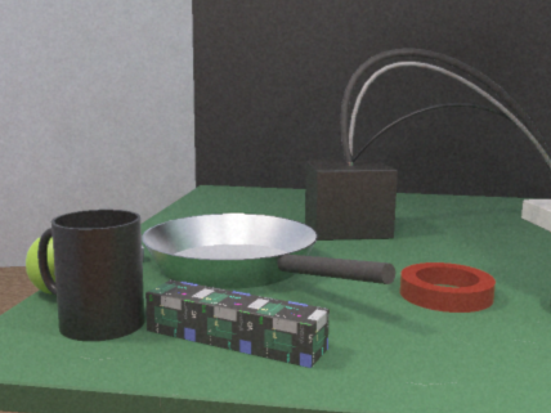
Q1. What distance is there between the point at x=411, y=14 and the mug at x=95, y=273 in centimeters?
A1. about 95.6 cm

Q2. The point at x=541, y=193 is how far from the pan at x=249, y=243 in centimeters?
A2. about 73.9 cm

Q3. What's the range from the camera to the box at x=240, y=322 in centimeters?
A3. about 57.8 cm

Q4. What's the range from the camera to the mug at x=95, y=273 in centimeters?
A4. about 59.2 cm

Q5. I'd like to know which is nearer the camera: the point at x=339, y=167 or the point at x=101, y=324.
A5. the point at x=101, y=324

